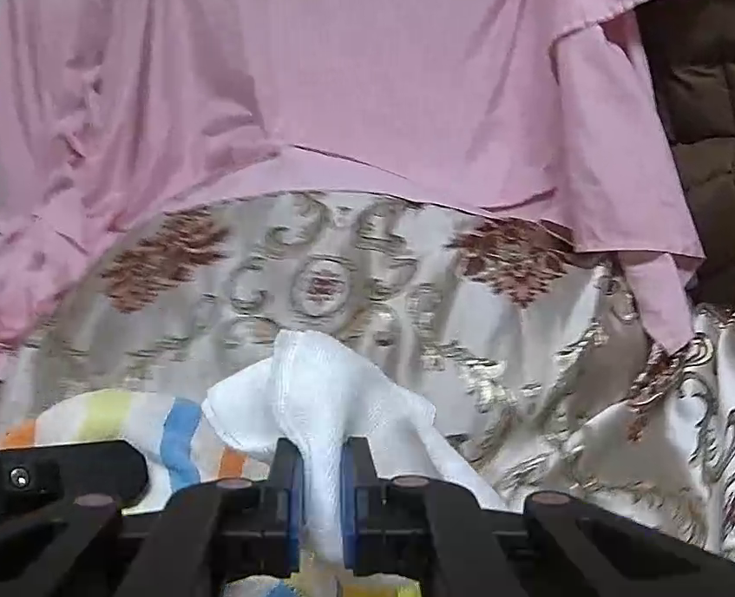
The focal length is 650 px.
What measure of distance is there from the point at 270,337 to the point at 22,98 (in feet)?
2.51

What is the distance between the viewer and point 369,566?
94mm

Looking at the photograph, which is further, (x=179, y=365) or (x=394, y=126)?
(x=394, y=126)

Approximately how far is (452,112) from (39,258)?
619mm

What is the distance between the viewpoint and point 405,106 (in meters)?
0.89

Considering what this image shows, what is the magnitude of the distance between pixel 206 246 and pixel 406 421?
53.9 cm

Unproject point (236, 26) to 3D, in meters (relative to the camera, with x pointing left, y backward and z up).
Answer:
(0.191, -0.890, 0.408)

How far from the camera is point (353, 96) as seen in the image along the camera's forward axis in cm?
89.0

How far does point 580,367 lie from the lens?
522 millimetres

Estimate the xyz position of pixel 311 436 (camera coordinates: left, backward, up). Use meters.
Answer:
(0.012, -0.138, -0.030)

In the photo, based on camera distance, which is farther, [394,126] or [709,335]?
[394,126]

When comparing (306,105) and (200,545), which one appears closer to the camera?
(200,545)

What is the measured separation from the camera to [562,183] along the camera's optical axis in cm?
76.1

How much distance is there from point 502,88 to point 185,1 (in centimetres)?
51.7

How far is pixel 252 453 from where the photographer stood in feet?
0.50

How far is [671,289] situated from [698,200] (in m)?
0.09

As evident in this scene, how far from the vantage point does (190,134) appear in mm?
974

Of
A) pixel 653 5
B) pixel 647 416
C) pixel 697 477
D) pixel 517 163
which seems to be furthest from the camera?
pixel 517 163

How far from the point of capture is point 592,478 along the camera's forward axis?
1.504ft

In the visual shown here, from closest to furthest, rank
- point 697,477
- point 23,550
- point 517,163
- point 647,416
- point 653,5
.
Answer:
point 23,550
point 697,477
point 647,416
point 653,5
point 517,163

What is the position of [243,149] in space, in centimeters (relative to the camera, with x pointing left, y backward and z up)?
(17.1, -87.0, 20.8)

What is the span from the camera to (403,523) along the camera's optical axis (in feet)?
0.31

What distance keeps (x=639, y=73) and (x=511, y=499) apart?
0.44 metres
